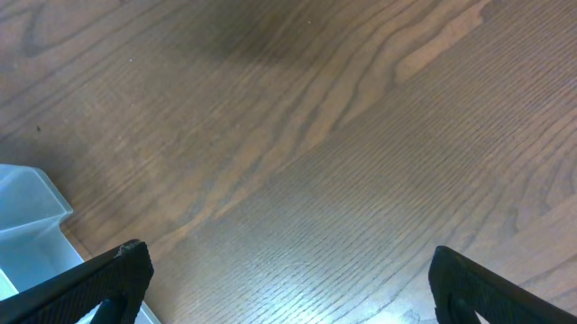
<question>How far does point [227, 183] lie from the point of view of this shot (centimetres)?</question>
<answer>~29 centimetres</answer>
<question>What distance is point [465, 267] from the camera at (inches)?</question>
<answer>~3 inches</answer>
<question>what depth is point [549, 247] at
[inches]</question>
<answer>~11 inches</answer>
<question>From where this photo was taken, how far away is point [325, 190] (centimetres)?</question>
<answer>~28 centimetres</answer>
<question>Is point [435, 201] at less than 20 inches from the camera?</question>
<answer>yes</answer>
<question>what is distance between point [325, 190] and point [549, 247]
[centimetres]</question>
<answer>~22 centimetres</answer>
